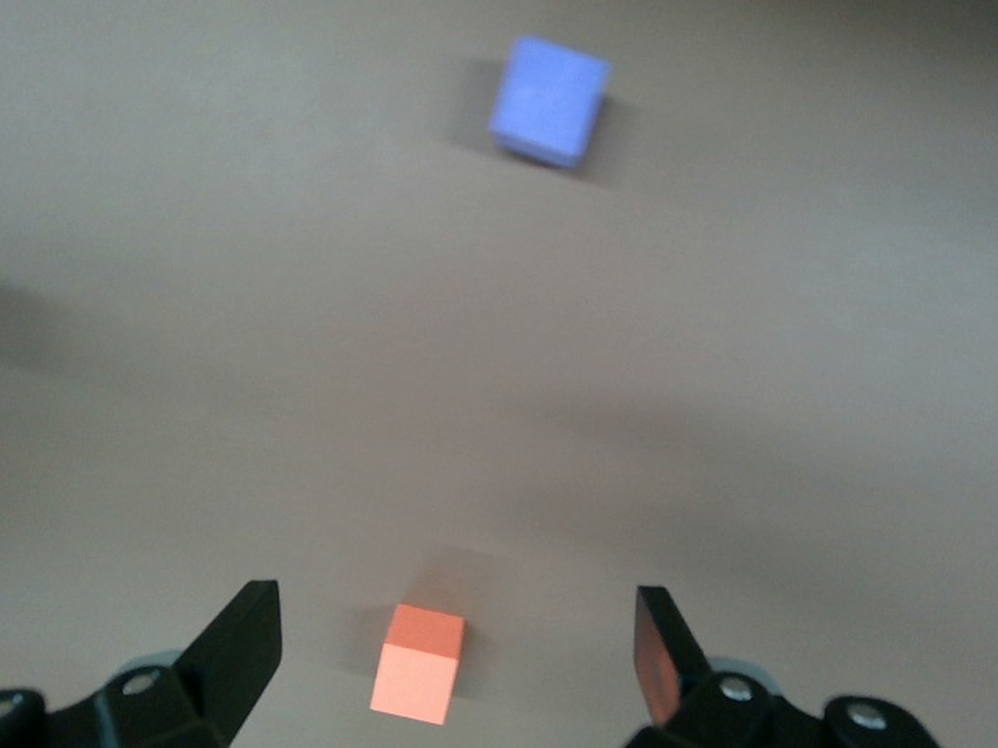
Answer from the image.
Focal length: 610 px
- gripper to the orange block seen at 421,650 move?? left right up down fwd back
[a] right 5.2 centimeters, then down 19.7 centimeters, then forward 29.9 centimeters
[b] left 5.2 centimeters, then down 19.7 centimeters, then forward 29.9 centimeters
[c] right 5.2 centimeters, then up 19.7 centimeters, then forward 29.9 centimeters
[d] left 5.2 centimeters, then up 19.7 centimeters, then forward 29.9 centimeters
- b
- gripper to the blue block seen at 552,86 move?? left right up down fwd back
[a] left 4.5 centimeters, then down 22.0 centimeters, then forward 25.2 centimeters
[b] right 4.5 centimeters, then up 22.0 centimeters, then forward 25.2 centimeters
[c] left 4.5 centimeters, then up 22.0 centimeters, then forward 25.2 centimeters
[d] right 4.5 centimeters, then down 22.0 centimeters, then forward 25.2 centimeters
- b
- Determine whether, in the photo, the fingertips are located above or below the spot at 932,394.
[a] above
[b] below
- b
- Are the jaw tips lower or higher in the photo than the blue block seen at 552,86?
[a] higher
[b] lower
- b
